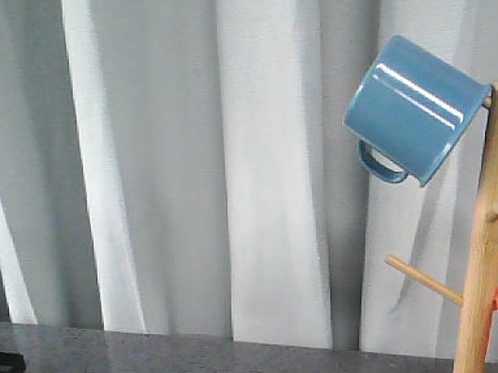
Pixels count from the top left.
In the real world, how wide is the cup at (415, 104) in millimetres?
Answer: 67 millimeters
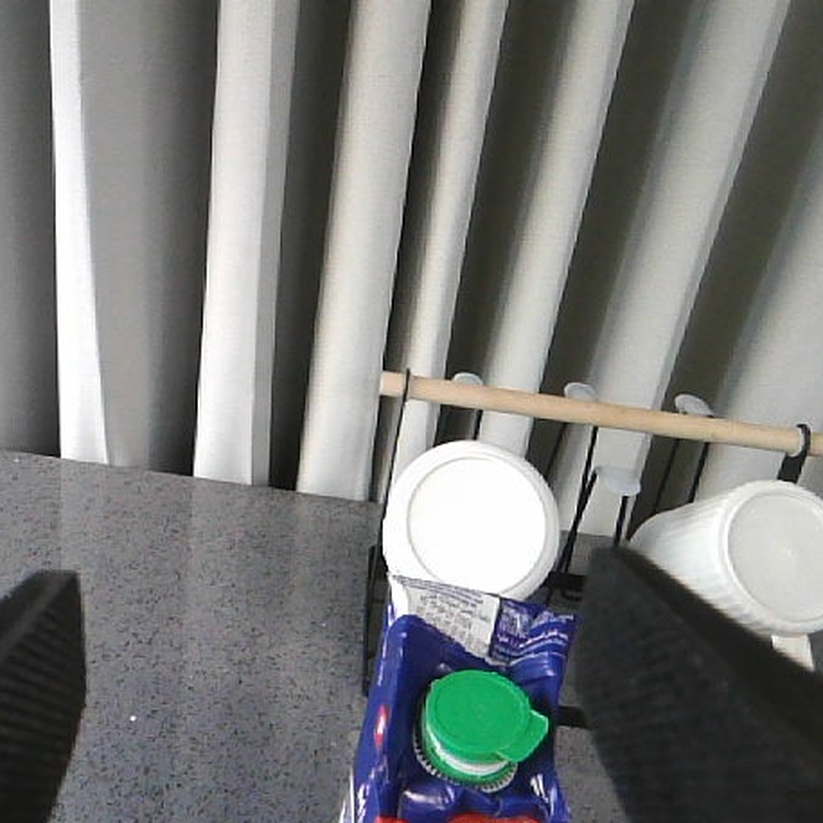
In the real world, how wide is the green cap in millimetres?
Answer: 33 millimeters
